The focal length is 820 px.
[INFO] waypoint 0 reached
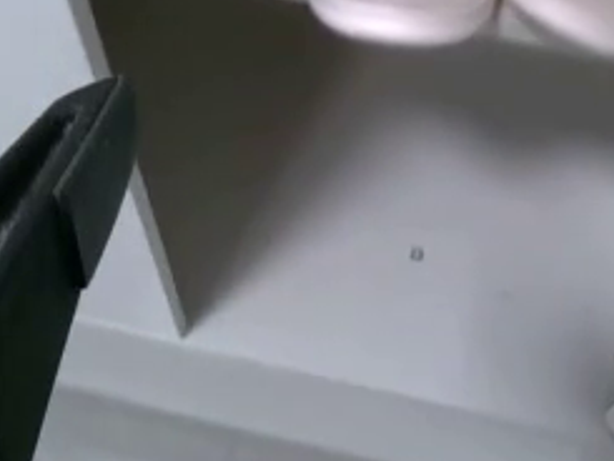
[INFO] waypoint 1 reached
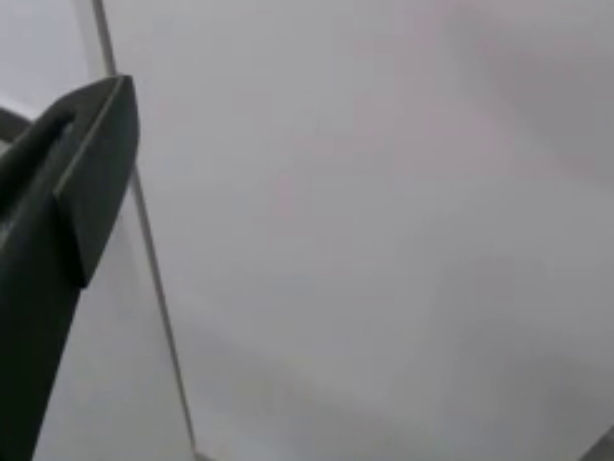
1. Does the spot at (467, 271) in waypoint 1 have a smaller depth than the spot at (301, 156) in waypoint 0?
Yes
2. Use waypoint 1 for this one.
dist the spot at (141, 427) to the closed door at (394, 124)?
73.8 centimetres
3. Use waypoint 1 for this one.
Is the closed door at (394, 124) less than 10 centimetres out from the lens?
No
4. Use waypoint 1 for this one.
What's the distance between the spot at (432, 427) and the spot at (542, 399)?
10.4 centimetres
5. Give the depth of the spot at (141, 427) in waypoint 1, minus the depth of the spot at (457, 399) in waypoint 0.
48.5 centimetres
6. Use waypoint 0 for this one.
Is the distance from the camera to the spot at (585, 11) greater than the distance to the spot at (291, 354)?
No
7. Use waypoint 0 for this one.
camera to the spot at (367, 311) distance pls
50.4 centimetres
